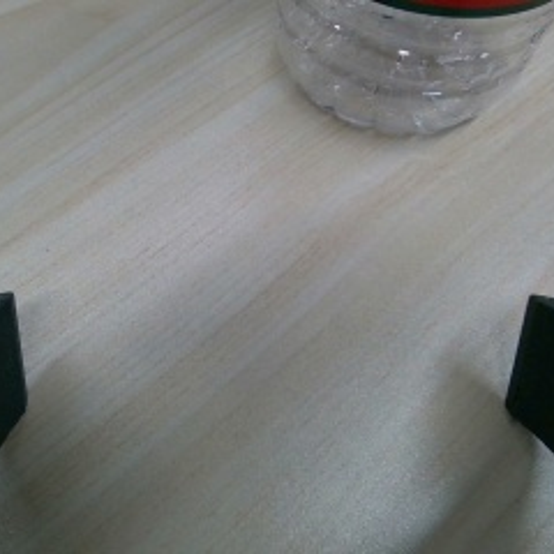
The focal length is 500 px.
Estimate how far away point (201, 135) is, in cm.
12.7
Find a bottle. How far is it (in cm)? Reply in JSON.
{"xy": [412, 63], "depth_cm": 10.3}
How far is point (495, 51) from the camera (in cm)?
10.2
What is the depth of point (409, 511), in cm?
8.7
